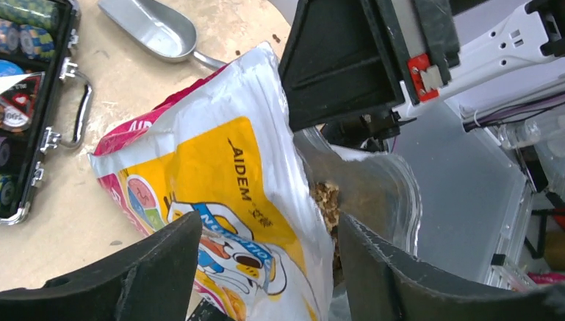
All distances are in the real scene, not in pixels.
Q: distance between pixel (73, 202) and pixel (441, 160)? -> 70.4cm
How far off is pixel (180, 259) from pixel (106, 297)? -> 4.8cm
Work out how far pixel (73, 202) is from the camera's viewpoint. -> 40.6cm
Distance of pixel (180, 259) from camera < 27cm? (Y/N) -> Y
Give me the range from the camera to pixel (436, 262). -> 63.7cm
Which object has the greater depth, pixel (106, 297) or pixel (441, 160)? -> pixel (441, 160)
